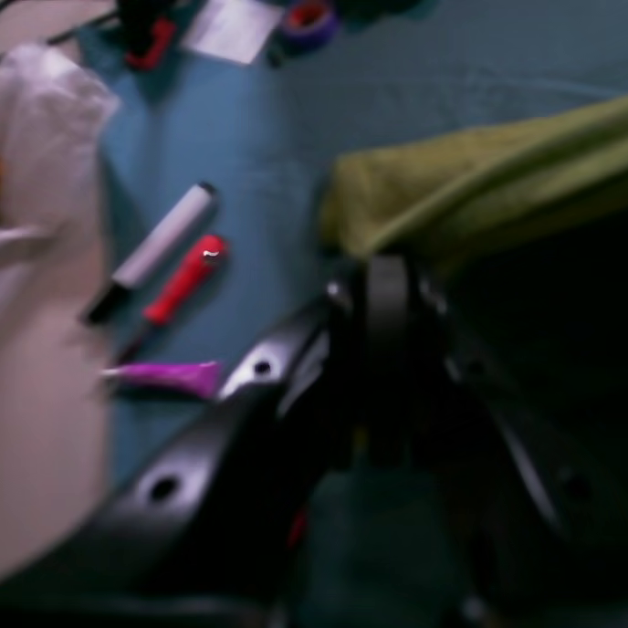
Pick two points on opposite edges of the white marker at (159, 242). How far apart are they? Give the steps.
Actual size ~ 13.8 cm
Opposite edges: (87, 322), (211, 186)
Size in pixels = sqrt((211 - 87)**2 + (322 - 186)**2) = 184 px
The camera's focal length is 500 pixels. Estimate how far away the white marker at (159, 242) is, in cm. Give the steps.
Distance from the camera = focal length * actual size / size in pixels = 500 * 13.8 / 184 = 37.5 cm
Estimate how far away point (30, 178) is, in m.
0.389
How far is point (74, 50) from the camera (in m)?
0.516
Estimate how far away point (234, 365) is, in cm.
33.8
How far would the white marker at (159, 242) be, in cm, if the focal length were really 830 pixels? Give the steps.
Distance from the camera = focal length * actual size / size in pixels = 830 * 13.8 / 184 = 62.2 cm
